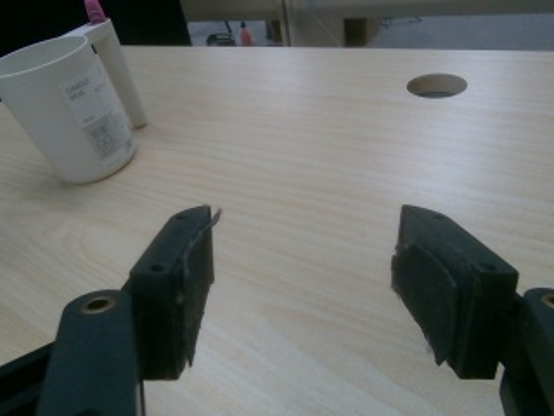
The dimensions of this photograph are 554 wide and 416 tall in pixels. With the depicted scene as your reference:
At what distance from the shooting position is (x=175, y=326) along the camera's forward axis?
0.235ft

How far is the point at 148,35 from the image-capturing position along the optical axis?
1.27 m

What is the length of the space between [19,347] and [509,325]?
0.754 feet

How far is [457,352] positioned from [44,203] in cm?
32.1

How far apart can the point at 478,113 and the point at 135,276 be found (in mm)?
303

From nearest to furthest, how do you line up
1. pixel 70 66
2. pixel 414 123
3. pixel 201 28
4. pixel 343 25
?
1. pixel 70 66
2. pixel 414 123
3. pixel 343 25
4. pixel 201 28

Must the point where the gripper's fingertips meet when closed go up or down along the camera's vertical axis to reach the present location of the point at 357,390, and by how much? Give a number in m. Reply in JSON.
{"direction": "down", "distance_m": 0.069}

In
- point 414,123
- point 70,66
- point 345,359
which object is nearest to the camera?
point 345,359

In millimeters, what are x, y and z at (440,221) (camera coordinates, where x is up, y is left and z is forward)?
(-3, -40, 92)

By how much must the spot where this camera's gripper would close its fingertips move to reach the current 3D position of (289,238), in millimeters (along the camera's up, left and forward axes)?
(-12, -1, 115)

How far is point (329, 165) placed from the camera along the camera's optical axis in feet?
0.91

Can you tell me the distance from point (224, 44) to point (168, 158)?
2433mm

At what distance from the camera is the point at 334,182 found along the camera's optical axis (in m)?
0.26

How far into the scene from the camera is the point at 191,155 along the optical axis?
318mm

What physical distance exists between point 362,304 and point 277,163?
0.14 meters

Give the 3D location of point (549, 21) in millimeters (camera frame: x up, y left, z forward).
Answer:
(976, -1429, 1981)

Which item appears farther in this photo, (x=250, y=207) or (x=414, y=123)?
(x=414, y=123)

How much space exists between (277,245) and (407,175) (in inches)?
3.97

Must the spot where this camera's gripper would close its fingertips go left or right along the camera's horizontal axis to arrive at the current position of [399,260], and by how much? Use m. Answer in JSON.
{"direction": "right", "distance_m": 0.025}

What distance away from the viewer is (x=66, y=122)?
0.898 ft

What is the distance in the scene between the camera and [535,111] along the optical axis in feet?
0.93

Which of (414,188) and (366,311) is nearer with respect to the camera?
(366,311)

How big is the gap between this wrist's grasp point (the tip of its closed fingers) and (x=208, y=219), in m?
0.03

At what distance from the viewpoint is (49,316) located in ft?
0.70

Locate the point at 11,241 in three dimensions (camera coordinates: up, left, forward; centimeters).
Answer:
(-2.5, 19.5, 27.1)

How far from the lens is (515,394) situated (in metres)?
0.07

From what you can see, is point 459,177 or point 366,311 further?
point 459,177
